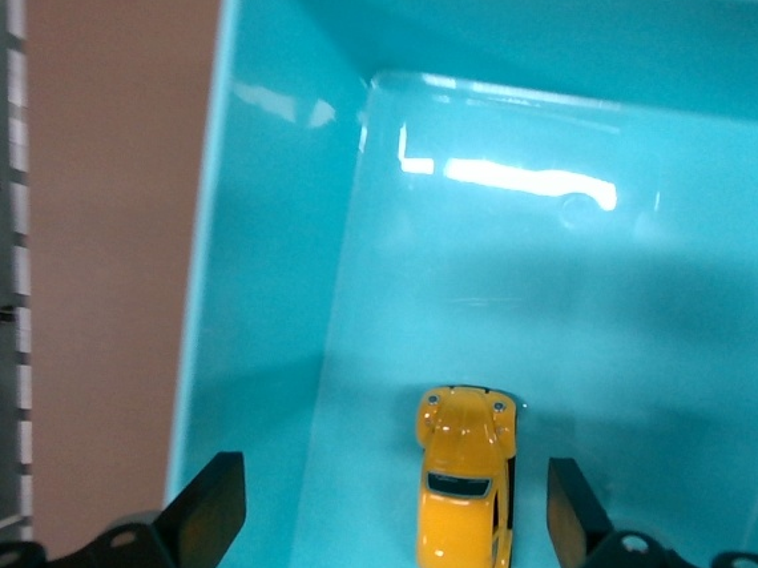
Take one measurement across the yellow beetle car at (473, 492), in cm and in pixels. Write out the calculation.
Physical size ≈ 4.5 cm
Endpoints: (420, 492), (512, 492)
Apparent size = 512 - 420 = 92 px
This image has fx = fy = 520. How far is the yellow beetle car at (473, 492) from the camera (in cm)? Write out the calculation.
Depth = focal length * physical size / apparent size = 520 * 4.5 / 92 = 25.4 cm
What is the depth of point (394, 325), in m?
0.276
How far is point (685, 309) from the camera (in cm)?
23.7
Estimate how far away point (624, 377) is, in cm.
24.9
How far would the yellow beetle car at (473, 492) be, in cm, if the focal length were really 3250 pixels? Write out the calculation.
Depth = focal length * physical size / apparent size = 3250 * 4.5 / 92 = 159.0 cm
